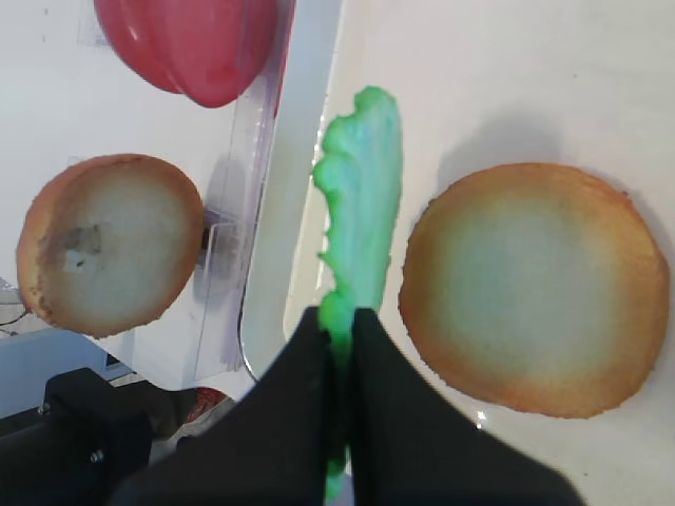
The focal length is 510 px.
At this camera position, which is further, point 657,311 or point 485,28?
point 485,28

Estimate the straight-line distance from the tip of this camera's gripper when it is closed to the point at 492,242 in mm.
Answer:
96

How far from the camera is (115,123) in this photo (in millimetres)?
346

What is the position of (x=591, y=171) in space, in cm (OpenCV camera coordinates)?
(9.2, -2.4, 19.1)

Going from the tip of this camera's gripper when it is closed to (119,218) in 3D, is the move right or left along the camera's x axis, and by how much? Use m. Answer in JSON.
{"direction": "left", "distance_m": 0.104}

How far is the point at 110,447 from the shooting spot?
35.1cm

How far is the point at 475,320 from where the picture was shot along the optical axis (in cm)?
20.1

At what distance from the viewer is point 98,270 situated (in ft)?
0.800

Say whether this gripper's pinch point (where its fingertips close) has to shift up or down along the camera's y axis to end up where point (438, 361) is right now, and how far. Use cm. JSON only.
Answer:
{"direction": "down", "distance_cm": 2.6}

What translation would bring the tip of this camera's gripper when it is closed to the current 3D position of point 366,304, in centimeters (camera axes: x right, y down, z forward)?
(0.7, -0.9, 0.1)

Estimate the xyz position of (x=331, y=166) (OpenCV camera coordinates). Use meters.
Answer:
(-0.002, -0.015, 0.112)

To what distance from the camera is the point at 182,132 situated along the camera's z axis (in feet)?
1.024

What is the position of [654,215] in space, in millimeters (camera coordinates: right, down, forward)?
(109, -7, 180)

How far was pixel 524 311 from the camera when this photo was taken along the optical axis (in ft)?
0.624

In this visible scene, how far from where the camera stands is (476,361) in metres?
0.202

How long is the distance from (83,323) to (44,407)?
188 mm

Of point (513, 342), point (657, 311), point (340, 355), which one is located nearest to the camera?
point (340, 355)

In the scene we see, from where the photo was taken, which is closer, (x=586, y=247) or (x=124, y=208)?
(x=586, y=247)

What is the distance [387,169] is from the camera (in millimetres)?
128

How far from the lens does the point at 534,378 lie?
0.190 metres

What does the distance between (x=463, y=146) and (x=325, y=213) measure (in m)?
0.078

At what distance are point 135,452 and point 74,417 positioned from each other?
5.0 centimetres

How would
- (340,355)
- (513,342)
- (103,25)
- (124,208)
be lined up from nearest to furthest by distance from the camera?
(340,355) → (513,342) → (103,25) → (124,208)

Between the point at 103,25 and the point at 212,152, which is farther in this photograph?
the point at 212,152

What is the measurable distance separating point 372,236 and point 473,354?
0.101 meters

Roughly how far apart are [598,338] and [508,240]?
45 mm

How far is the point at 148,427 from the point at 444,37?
325mm
